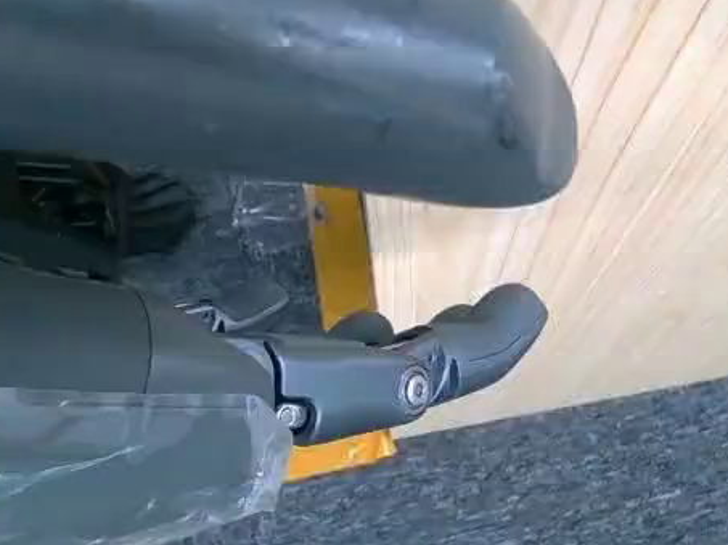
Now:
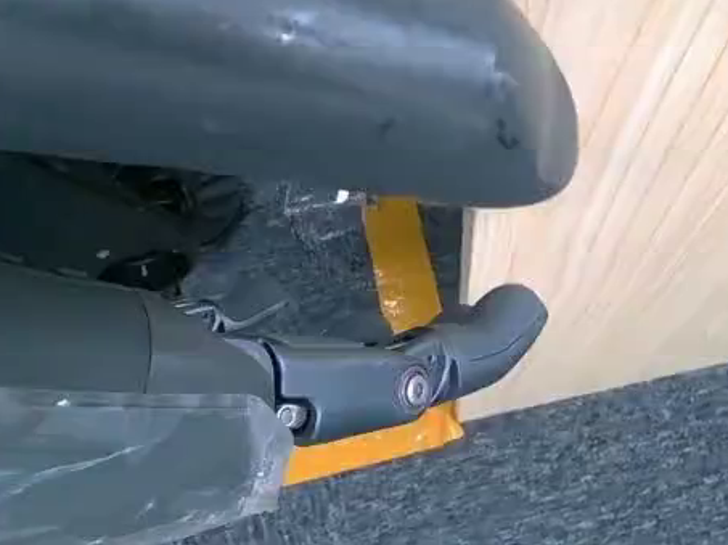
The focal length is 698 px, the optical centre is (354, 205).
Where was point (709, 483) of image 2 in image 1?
[630, 507]
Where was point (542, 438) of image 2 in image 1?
[472, 457]
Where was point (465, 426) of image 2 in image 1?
[398, 444]
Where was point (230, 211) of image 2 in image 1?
[178, 221]
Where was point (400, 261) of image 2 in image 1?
[342, 275]
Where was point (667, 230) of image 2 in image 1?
[569, 276]
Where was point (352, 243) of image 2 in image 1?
[299, 256]
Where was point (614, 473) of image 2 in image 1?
[540, 494]
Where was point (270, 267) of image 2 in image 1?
[216, 277]
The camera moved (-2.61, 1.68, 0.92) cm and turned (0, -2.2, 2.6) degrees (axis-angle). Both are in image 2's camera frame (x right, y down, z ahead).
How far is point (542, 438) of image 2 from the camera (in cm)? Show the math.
In image 1: (472, 457)
Lens distortion: small
Corrected for the turn = (472, 457) rotated by (0, 2.2, -2.6) degrees = (511, 453)
Shift in x = 511 - 542 = -31 px
Pixels from centre = 511 - 354 = 157 px
Depth = (focal length * move right - pixels from centre * move ahead) / shift = (698 * (-2.61) - 157 * 0.92) / (-31) = (-1821.78 - 144.44) / (-31) = -1966.22 / (-31) = 63.4 cm
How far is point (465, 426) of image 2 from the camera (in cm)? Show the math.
In image 1: (398, 444)
Lens distortion: small
Corrected for the turn = (398, 444) rotated by (0, 2.2, -2.6) degrees = (436, 442)
Shift in x = 436 - 465 = -29 px
Pixels from centre = 436 - 354 = 82 px
Depth = (focal length * move right - pixels from centre * move ahead) / shift = (698 * (-2.61) - 82 * 0.92) / (-29) = (-1821.78 - 75.44) / (-29) = -1897.22 / (-29) = 65.4 cm
